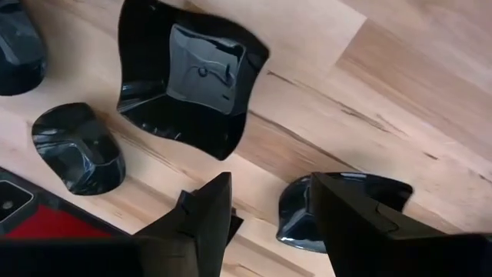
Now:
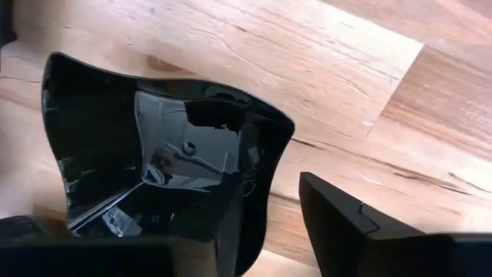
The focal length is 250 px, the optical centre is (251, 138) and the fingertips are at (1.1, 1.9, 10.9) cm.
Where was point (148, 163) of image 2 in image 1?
[172, 80]
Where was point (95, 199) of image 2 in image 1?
[138, 97]
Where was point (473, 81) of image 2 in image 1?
[396, 48]
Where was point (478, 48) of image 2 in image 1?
[401, 25]
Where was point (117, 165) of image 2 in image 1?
[153, 77]
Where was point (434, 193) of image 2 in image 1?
[366, 128]
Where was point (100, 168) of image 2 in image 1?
[144, 77]
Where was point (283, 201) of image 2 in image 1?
[263, 121]
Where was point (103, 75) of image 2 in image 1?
[157, 3]
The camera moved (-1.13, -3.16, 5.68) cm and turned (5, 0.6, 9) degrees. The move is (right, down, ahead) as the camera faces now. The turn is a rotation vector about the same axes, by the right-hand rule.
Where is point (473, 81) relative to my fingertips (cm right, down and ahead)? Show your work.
Match in image 1: (396, 48)
Lens distortion: small
With the camera's turn undone = (396, 48) rotated by (-5, -0.6, -9) degrees = (375, 52)
Shift in x = 375 - 473 = -98 px
Pixels from centre = 375 - 251 = 124 px
Depth = (focal length · move right - pixels from centre · move ahead) / shift = (250 · (-1.13) - 124 · 5.68) / (-98) = (-282.5 - 704.32) / (-98) = -986.82 / (-98) = 10.1 cm
Right of the camera = (x - centre x) · depth / focal length = (473 - 251) · 10.1 / 250 = 9.0 cm
Down from the camera = (y - centre y) · depth / focal length = (81 - 138) · 10.1 / 250 = -2.3 cm
From the fingertips = (right, down, depth) - fingertips = (9.0, -2.3, 10.1) - (1.1, 1.9, 10.9) = (7.9, -4.2, -0.8) cm
Between the fingers? no
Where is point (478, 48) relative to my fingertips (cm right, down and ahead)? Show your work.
Match in image 1: (401, 25)
Lens distortion: small
With the camera's turn undone = (401, 25) rotated by (-5, -0.6, -9) degrees = (375, 30)
Shift in x = 375 - 478 = -103 px
Pixels from centre = 375 - 251 = 124 px
Depth = (focal length · move right - pixels from centre · move ahead) / shift = (250 · (-1.13) - 124 · 5.68) / (-103) = (-282.5 - 704.32) / (-103) = -986.82 / (-103) = 9.6 cm
Right of the camera = (x - centre x) · depth / focal length = (478 - 251) · 9.6 / 250 = 8.7 cm
Down from the camera = (y - centre y) · depth / focal length = (48 - 138) · 9.6 / 250 = -3.5 cm
From the fingertips = (right, down, depth) - fingertips = (8.7, -3.5, 9.6) - (1.1, 1.9, 10.9) = (7.6, -5.4, -1.3) cm
Between the fingers? no
